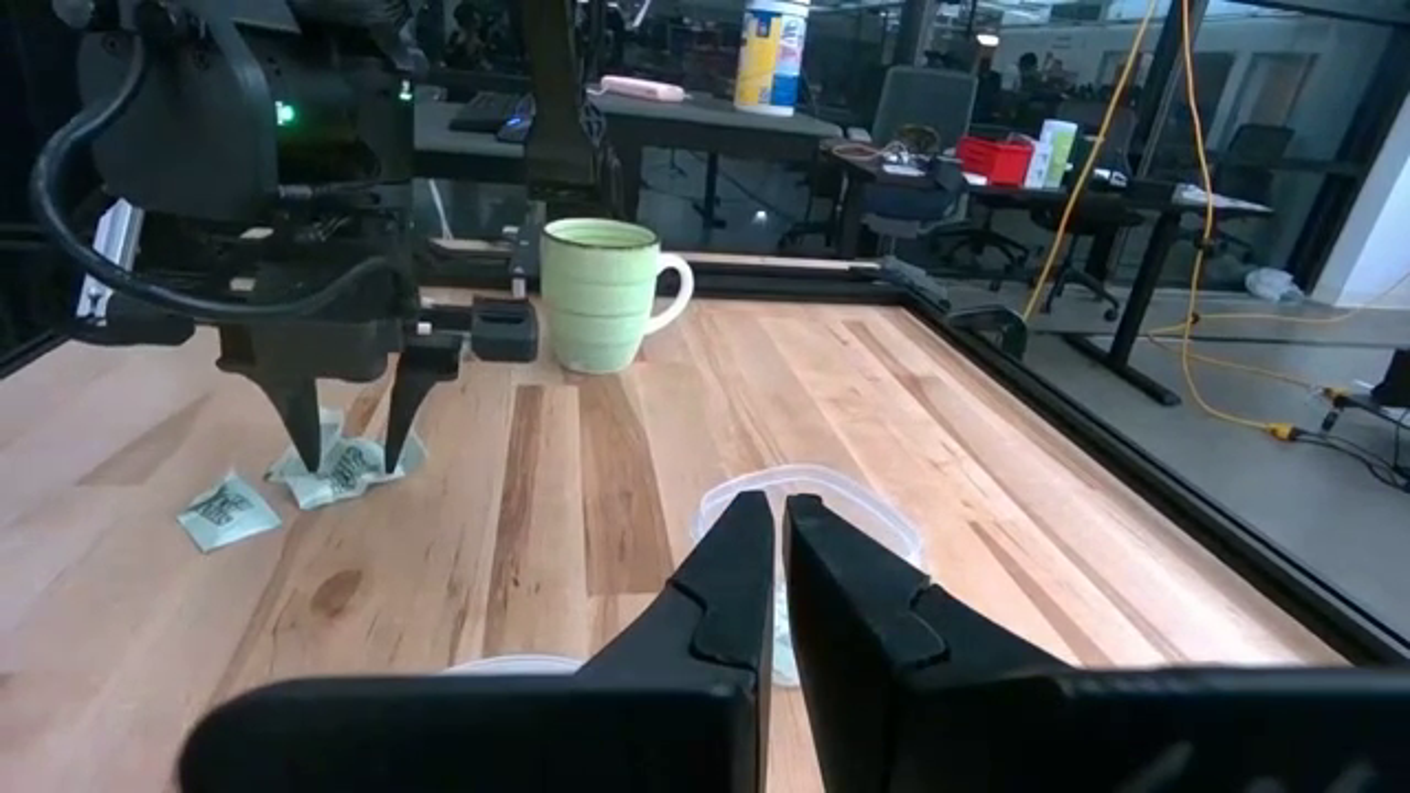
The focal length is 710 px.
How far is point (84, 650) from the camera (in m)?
0.269
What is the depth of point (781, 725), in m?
0.275
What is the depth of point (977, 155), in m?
2.768
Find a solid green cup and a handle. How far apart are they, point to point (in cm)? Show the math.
Solid green cup: pixel (604, 261), depth ≈ 50.3 cm
Handle: pixel (668, 263), depth ≈ 56.6 cm
Offset in the image plane ≈ 4.2 cm
Depth offset = 56.6 - 50.3 = 6.3 cm
Straight-line distance = √(offset in the image plane² + depth offset²) = √(4.2² + 6.3²) = 7.6 cm
